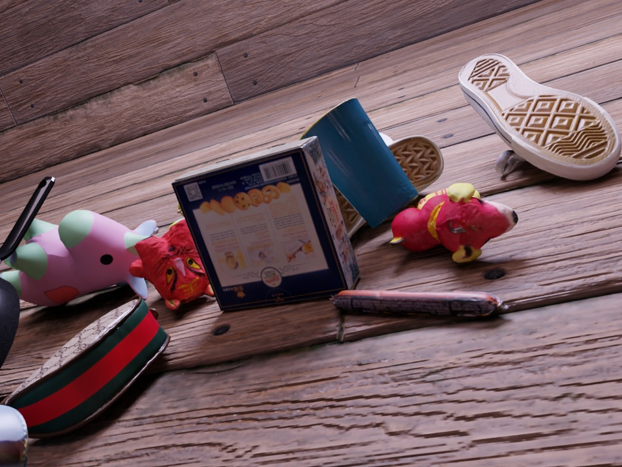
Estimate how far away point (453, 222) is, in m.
0.527
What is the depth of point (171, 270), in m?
0.644
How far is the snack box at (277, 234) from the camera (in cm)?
57.2
